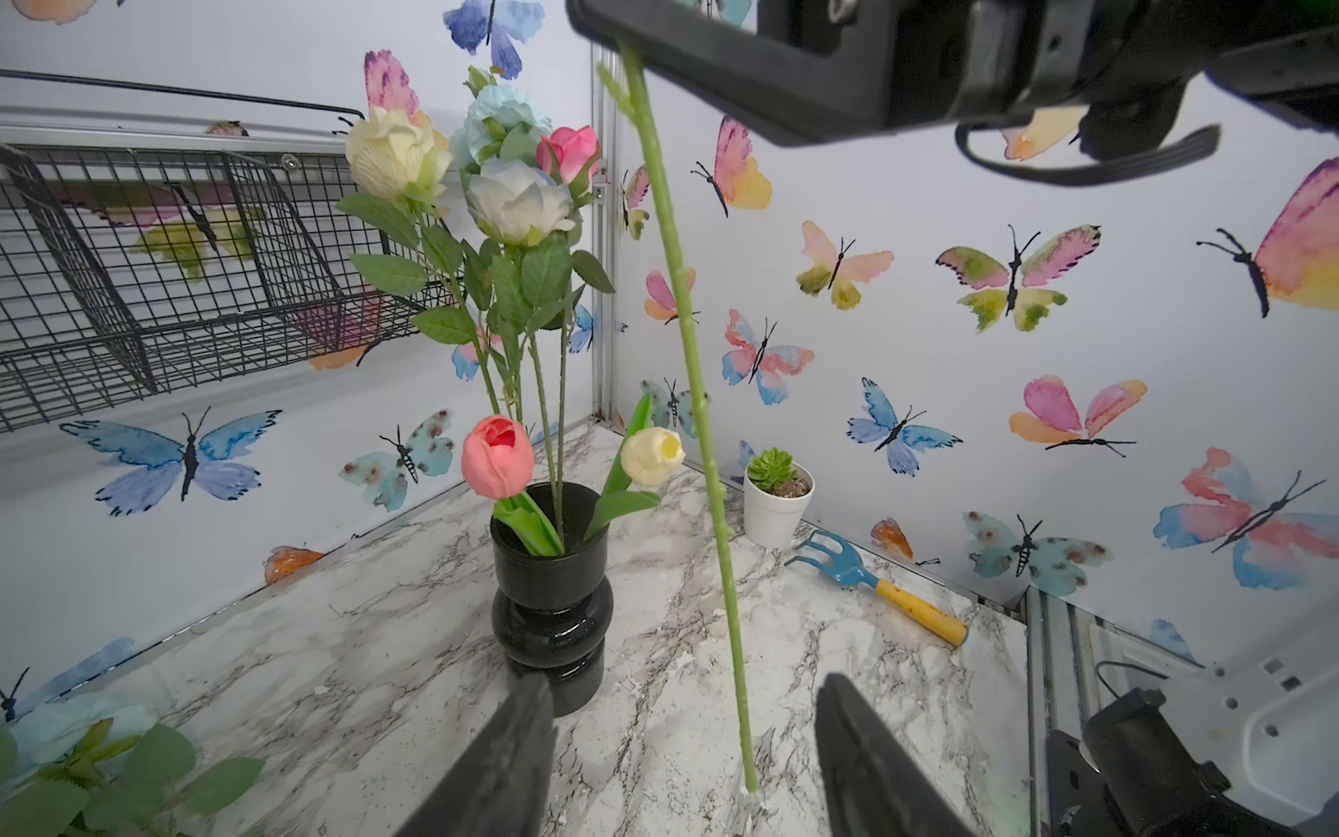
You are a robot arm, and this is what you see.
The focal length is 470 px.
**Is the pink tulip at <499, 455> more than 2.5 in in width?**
no

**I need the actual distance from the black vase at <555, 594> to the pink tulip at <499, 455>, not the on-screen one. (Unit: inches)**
about 7 in

